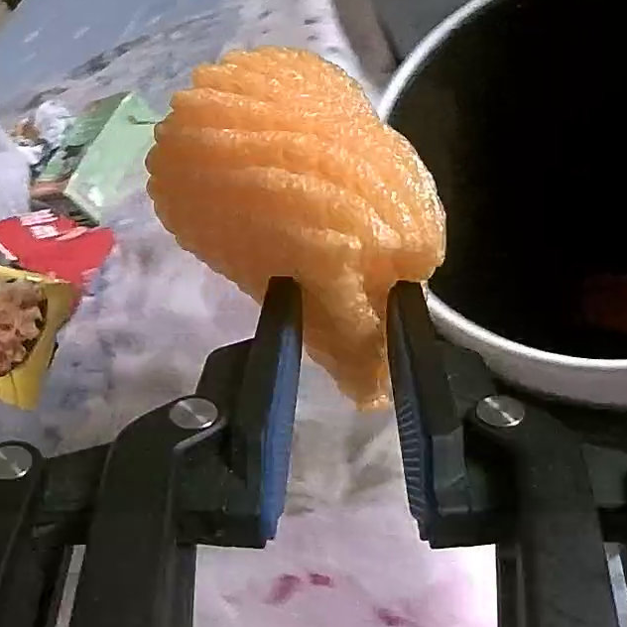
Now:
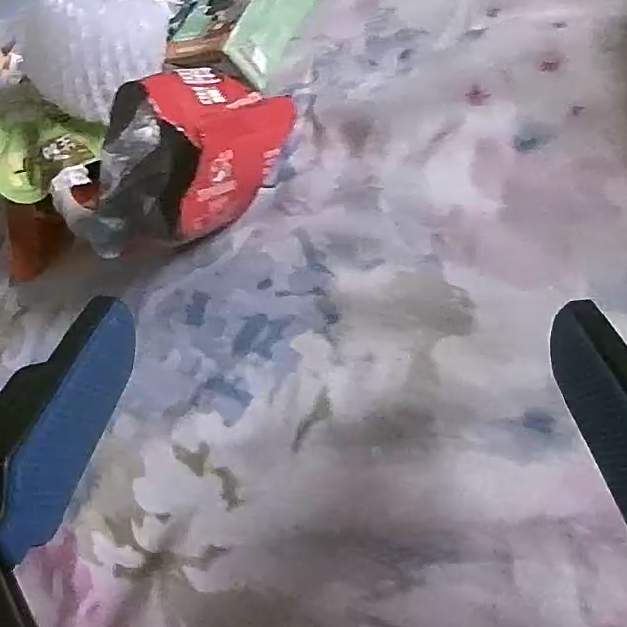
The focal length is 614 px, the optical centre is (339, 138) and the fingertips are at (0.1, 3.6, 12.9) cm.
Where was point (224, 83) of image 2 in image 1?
[60, 220]
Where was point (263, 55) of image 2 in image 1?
[99, 192]
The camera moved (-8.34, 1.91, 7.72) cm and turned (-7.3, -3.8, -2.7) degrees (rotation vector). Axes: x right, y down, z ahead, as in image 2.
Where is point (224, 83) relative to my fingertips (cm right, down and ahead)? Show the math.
In image 1: (60, 220)
Lens distortion: too large to triangulate
Estimated depth ≈ 22.8 cm
Right of the camera = (x - centre x) * depth / focal length = (224 - 339) * 22.8 / 614 = -4.3 cm
Down from the camera = (y - centre y) * depth / focal length = (83 - 138) * 22.8 / 614 = -2.0 cm
From the fingertips = (right, down, depth) - fingertips = (-4.3, -2.0, 22.8) - (0.1, 3.6, 12.9) = (-4.4, -5.6, 9.9) cm
Between the fingers? no
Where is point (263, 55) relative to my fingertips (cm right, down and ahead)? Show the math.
In image 1: (99, 192)
Lens distortion: too large to triangulate
Estimated depth ≈ 27.2 cm
Right of the camera = (x - centre x) * depth / focal length = (263 - 339) * 27.2 / 614 = -3.4 cm
Down from the camera = (y - centre y) * depth / focal length = (55 - 138) * 27.2 / 614 = -3.7 cm
From the fingertips = (right, down, depth) - fingertips = (-3.4, -3.7, 27.2) - (0.1, 3.6, 12.9) = (-3.5, -7.3, 14.3) cm
Between the fingers? no
